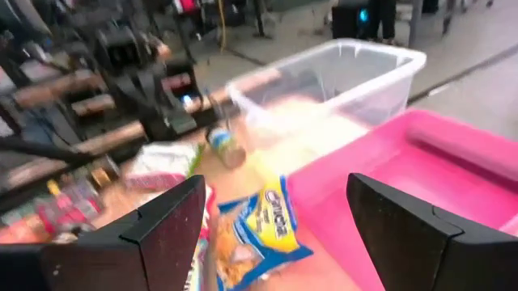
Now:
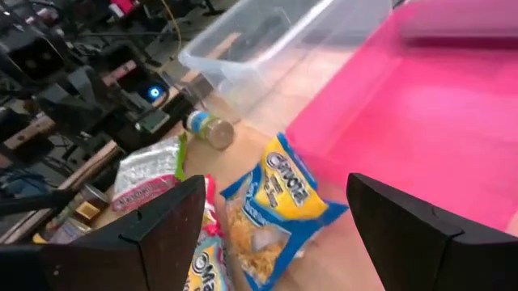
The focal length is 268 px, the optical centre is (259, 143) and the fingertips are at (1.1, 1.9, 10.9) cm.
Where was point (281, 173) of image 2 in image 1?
[272, 208]
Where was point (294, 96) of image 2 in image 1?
[306, 148]
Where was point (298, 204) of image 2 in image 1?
[277, 237]
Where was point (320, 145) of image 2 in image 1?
[310, 198]
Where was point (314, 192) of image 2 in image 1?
[292, 232]
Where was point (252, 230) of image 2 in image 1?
[235, 244]
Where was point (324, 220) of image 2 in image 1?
[292, 256]
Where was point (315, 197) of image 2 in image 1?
[292, 237]
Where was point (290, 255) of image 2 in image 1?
[257, 274]
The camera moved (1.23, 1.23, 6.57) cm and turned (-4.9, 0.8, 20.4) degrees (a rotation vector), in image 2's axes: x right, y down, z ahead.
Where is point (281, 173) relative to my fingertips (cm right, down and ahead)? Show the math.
Match in image 1: (272, 208)
Lens distortion: small
Corrected for the turn = (272, 208) rotated by (4.9, -0.8, -20.4) degrees = (286, 177)
Disparity in x = 286 - 281 = 5 px, too small to triangulate
Estimated depth ≈ 26.2 cm
Right of the camera = (x - centre x) * depth / focal length = (281 - 259) * 26.2 / 268 = 2.2 cm
Down from the camera = (y - centre y) * depth / focal length = (173 - 143) * 26.2 / 268 = 2.9 cm
Offset = (right, down, depth) - fingertips = (2.2, 2.9, 26.2) - (1.1, 1.9, 10.9) = (1.1, 1.0, 15.3) cm
Between the fingers? no
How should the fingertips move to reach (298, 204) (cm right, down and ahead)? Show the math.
Match in image 1: (277, 237)
Lens distortion: small
Corrected for the turn = (277, 237) rotated by (4.9, -0.8, -20.4) degrees = (300, 201)
Disparity in y = 201 - 204 = -3 px, too small to triangulate
Estimated depth ≈ 22.3 cm
Right of the camera = (x - centre x) * depth / focal length = (298 - 259) * 22.3 / 268 = 3.2 cm
Down from the camera = (y - centre y) * depth / focal length = (204 - 143) * 22.3 / 268 = 5.1 cm
Offset = (right, down, depth) - fingertips = (3.2, 5.1, 22.3) - (1.1, 1.9, 10.9) = (2.1, 3.2, 11.4) cm
Between the fingers? no
